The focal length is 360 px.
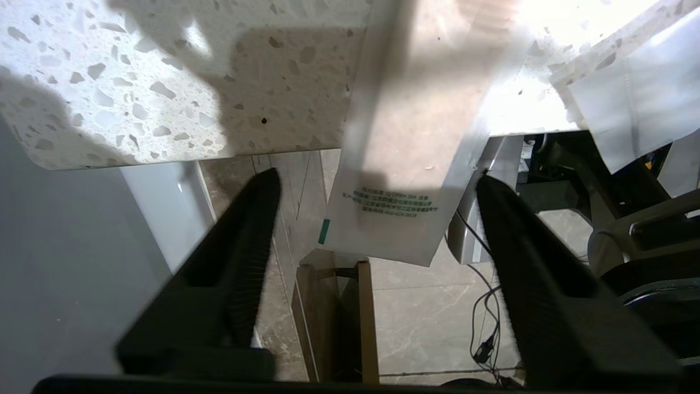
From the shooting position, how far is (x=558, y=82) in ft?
0.292

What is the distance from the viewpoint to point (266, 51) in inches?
3.31

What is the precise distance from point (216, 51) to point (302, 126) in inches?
1.06

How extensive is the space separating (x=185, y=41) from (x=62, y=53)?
0.030 meters

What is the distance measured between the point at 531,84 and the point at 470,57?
18 mm

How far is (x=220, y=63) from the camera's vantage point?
8.5 centimetres

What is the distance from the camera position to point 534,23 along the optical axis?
0.082m

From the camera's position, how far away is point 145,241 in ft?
1.321

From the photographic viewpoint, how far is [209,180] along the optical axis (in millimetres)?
401

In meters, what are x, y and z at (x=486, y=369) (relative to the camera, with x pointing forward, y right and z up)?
(1.149, 0.427, -0.543)

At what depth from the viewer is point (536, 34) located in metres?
0.083

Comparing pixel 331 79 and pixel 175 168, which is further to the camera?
pixel 175 168

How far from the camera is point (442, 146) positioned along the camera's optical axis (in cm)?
9.9

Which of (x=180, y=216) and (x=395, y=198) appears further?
(x=180, y=216)

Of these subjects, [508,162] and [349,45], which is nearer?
[349,45]

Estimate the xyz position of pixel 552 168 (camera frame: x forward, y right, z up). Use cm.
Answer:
(88.6, 49.1, 8.1)

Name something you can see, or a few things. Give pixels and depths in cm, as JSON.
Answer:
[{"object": "overhanging packet", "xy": [404, 163], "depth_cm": 10.2}]
